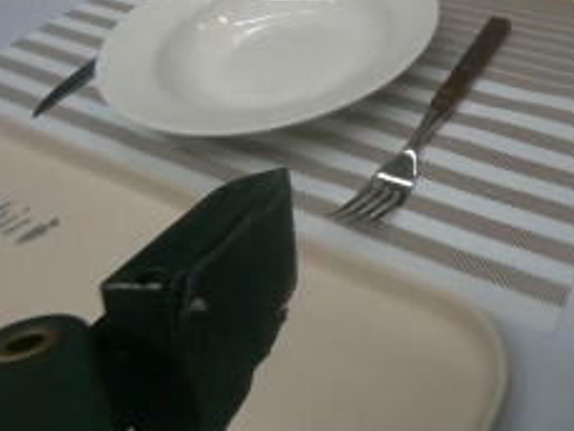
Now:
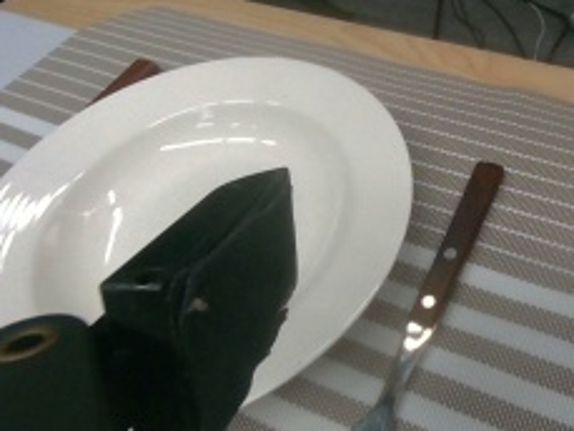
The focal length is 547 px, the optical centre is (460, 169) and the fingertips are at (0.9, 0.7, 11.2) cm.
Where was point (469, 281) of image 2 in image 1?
[477, 88]
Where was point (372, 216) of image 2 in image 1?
[403, 37]
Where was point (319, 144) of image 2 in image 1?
out of view
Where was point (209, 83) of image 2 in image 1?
out of view
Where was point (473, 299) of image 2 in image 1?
[479, 98]
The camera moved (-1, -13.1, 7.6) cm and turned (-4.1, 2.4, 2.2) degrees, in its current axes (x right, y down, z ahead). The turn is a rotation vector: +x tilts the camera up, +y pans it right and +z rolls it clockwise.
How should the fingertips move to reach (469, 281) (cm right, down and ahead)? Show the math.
In image 1: (477, 88)
Lens distortion: small
Corrected for the turn = (477, 88) rotated by (4.1, -2.4, -2.2) degrees = (450, 47)
Parallax in y = 47 - 281 = -234 px
Pixels from centre = 47 - 169 = -122 px
Depth = (focal length · move down - pixels from centre · move ahead) / parallax = (547 · (-13.1) - (-122) · 7.6) / (-234) = (-7165.7 - (-927.2)) / (-234) = -6238.5 / (-234) = 26.7 cm
Right of the camera = (x - centre x) · depth / focal length = (469 - 460) · 26.7 / 547 = 0.4 cm
Down from the camera = (y - centre y) · depth / focal length = (281 - 169) · 26.7 / 547 = 5.5 cm
From the fingertips = (right, down, depth) - fingertips = (0.4, 5.5, 26.7) - (0.9, 0.7, 11.2) = (-0.5, 4.8, 15.5) cm
Is that point where the fingertips would close? no
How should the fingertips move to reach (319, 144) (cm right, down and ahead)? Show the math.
In image 1: out of view, so can't triangulate
Depth ≈ 29.8 cm
Right of the camera = (x - centre x) · depth / focal length = (319 - 460) · 29.8 / 547 = -7.7 cm
Down from the camera = (y - centre y) · depth / focal length = (144 - 169) · 29.8 / 547 = -1.4 cm
From the fingertips = (right, down, depth) - fingertips = (-7.7, -1.4, 29.8) - (0.9, 0.7, 11.2) = (-8.6, -2.1, 18.6) cm
Is that point where the fingertips would close? no
